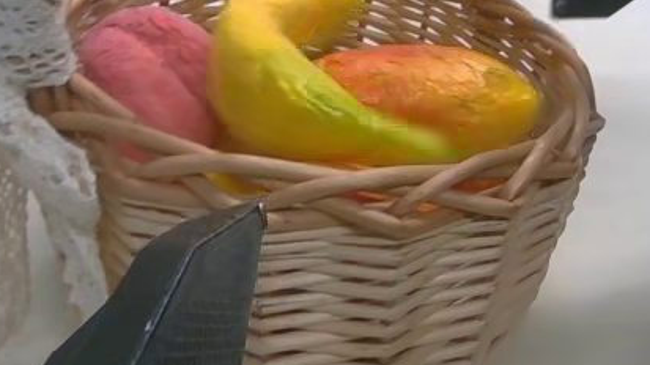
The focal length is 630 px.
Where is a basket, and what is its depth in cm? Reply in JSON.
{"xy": [387, 296], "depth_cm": 15.8}
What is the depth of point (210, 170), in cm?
14.0
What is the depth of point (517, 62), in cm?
26.8
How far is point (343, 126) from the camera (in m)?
0.18
